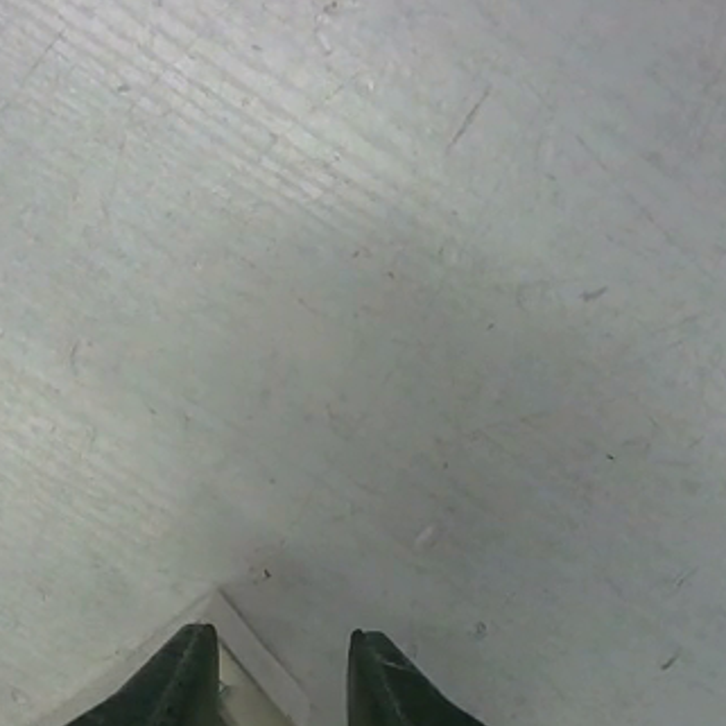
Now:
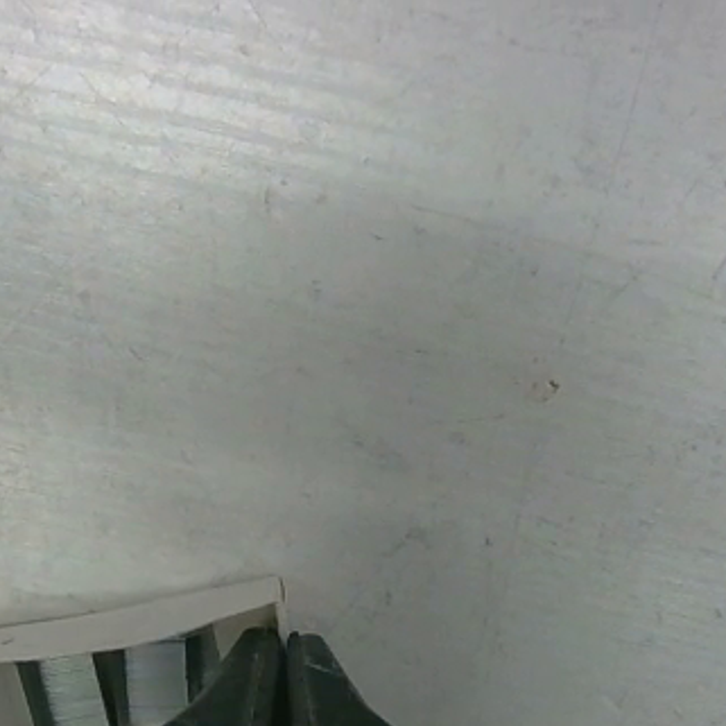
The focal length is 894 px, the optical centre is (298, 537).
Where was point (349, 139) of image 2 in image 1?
[152, 329]
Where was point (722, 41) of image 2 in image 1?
[467, 358]
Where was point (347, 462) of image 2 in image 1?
[82, 577]
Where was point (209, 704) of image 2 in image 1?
on the gripper
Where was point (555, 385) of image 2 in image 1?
[268, 574]
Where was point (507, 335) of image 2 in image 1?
[239, 523]
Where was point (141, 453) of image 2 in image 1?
out of view
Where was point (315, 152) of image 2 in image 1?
[122, 330]
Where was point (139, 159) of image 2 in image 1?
out of view
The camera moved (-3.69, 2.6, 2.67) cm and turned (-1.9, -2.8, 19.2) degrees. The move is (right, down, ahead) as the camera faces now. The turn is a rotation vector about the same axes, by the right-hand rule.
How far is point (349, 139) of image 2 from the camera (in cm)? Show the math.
Same point in image 1: (152, 329)
Lens distortion: small
Without the rotation = (152, 329) rotated by (1.9, 2.8, -19.2) degrees = (130, 352)
Shift in x = 130 - 349 = -219 px
Pixels from centre = 130 - 298 = -168 px
Depth = (focal length * move right - pixels from centre * move ahead) / shift = (894 * (-3.69) - (-168) * 2.67) / (-219) = (-3298.86 - (-448.56)) / (-219) = -2850.3 / (-219) = 13.0 cm
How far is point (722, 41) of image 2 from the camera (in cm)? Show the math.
Same point in image 1: (467, 358)
Lens distortion: too large to triangulate
Depth by eye ~ 12.7 cm
